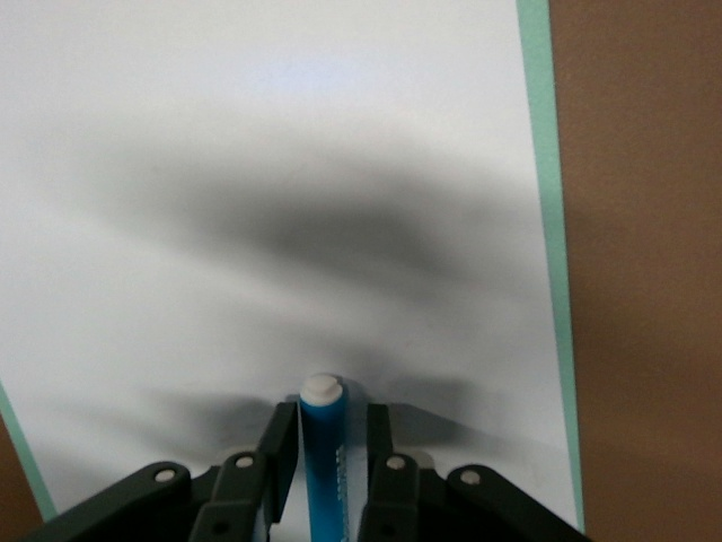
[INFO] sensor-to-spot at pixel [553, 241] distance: 0.149 meters
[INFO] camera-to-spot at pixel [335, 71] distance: 0.139 meters
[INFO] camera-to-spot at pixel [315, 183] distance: 0.147 meters
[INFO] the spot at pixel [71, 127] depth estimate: 0.145 meters
